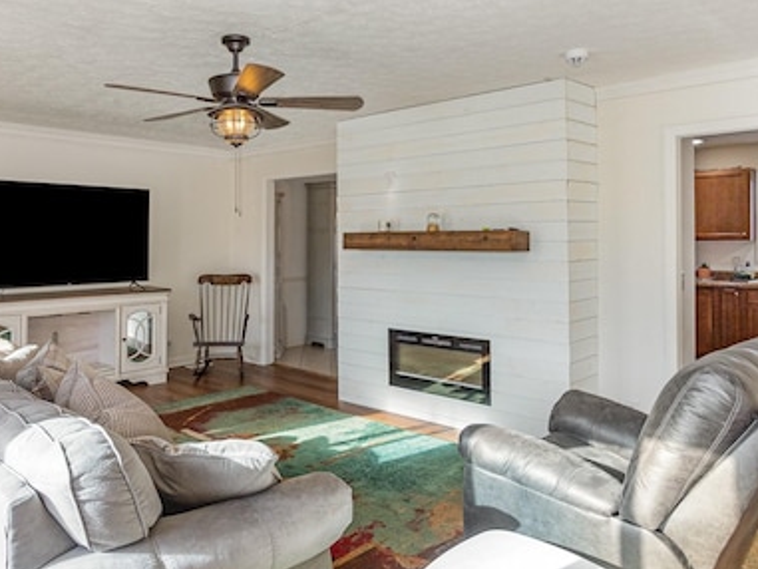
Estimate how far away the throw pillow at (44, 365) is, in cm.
254.0
